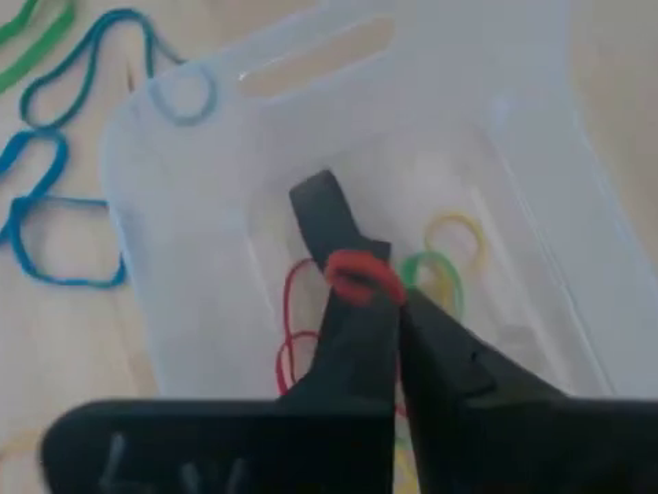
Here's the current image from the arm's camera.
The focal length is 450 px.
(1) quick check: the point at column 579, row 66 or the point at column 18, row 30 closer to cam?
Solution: the point at column 579, row 66
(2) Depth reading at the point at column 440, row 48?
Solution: 0.201 metres
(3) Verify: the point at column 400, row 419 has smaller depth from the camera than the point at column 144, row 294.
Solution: yep
